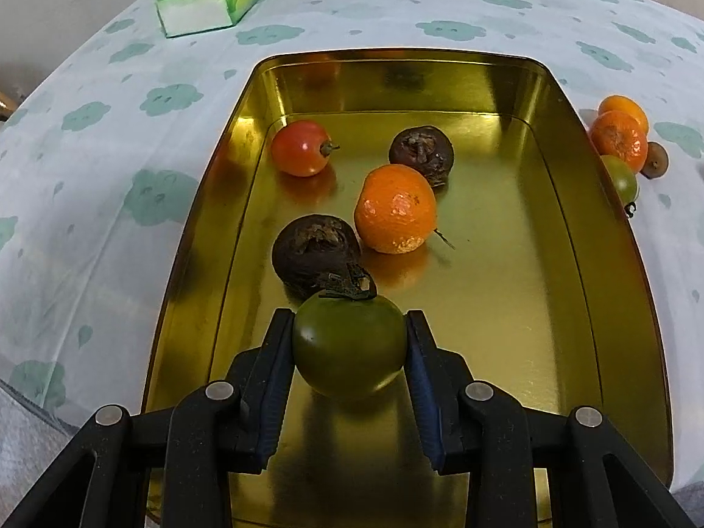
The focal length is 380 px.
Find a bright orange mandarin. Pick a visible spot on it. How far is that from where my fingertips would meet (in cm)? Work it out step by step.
Where the fingertips would meet: at (347, 320), depth ~ 13.1 cm
Bright orange mandarin: at (395, 209), depth ~ 15.3 cm
Forward = object depth - fingertip depth = 15.3 - 13.1 = 2.2 cm
Right of the fingertips ~ 2.0 cm
Down from the fingertips ~ -4.0 cm
Distance = sqrt(forward**2 + right**2 + down**2) = sqrt(2.2**2 + 2.0**2 + (-4.0)**2) = 5.0 cm
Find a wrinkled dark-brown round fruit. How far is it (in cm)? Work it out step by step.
Position in the image: (315, 249)
Edges: (271, 258), (360, 256)
Span in pixels = sqrt((360 - 271)**2 + (258 - 256)**2) = 89 px
Real span ~ 3.8 cm
Depth = focal length * real span / span in pixels = 380 * 3.8 / 89 = 16.2 cm
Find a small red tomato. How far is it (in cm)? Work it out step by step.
Position in the image: (302, 148)
Edges: (289, 175), (313, 120)
Span in pixels = sqrt((313 - 289)**2 + (175 - 120)**2) = 60 px
Real span ~ 3.2 cm
Depth = focal length * real span / span in pixels = 380 * 3.2 / 60 = 20.3 cm
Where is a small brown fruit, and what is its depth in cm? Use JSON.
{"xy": [656, 160], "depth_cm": 18.1}
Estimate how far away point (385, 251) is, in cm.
16.4
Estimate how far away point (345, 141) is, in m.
0.22
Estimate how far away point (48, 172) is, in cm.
24.5
